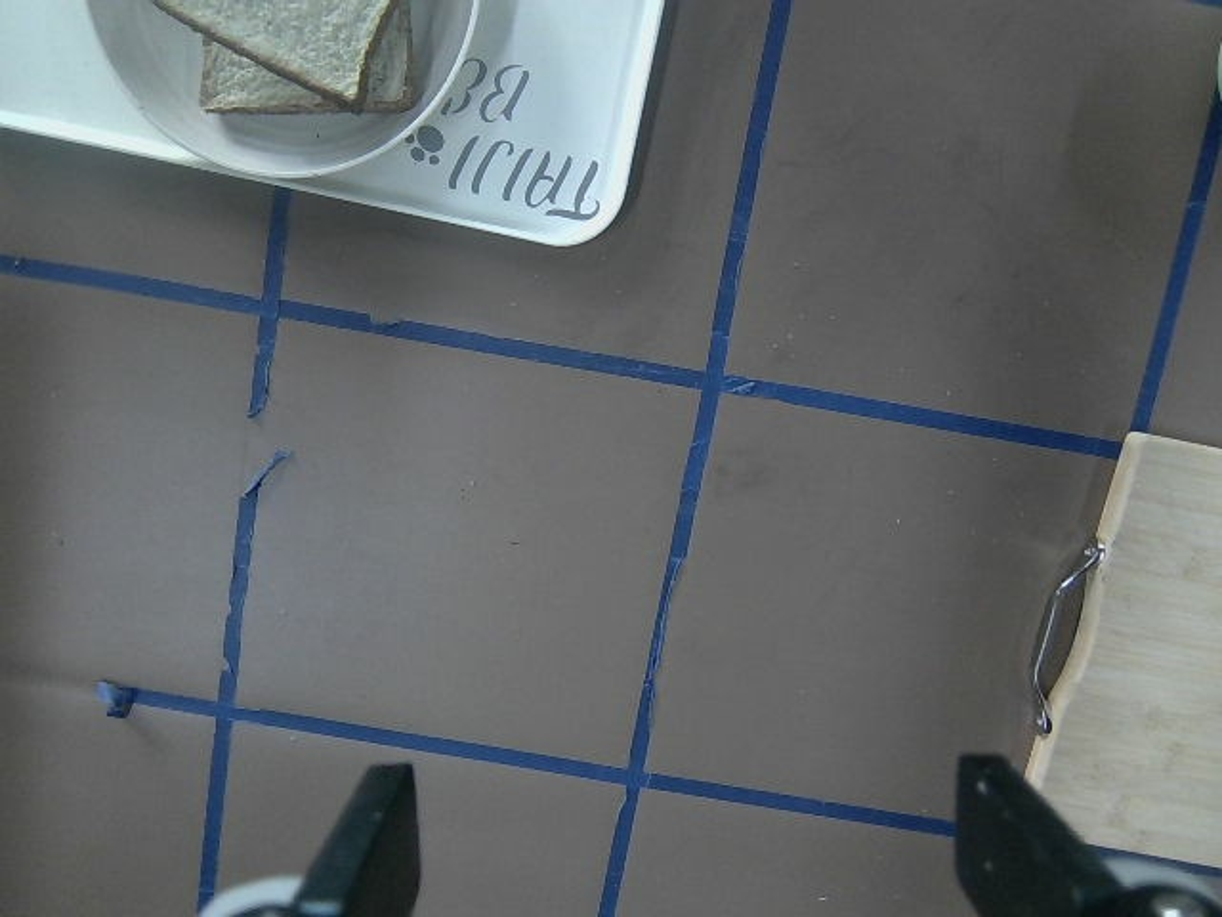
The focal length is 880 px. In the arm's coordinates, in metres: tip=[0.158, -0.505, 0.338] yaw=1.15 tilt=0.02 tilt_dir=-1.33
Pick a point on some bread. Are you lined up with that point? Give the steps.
Bread: pixel (316, 42)
Going straight down, the gripper lands at: (648, 498)
Gap right in the image: about -0.158 m
Gap up in the image: about 0.231 m
Image right, in the arm's axes = (cos(yaw), sin(yaw)) = (cos(1.15), sin(1.15)) = (0.408, 0.913)
Image up, in the arm's axes = (-sin(yaw), cos(yaw)) = (-0.913, 0.408)
Move = gap right * image right + gap up * image up = -0.158 * (0.408, 0.913) + 0.231 * (-0.913, 0.408) = (-0.275, -0.050) m
Target = tip + move = (0.158, -0.505) + (-0.275, -0.050) = (-0.117, -0.555) m
Distance to move = sqrt((-0.275)^2 + (-0.050)^2) = 0.280 m
Lined up (within 0.02 m)? 0.280 >= 0.02, so no
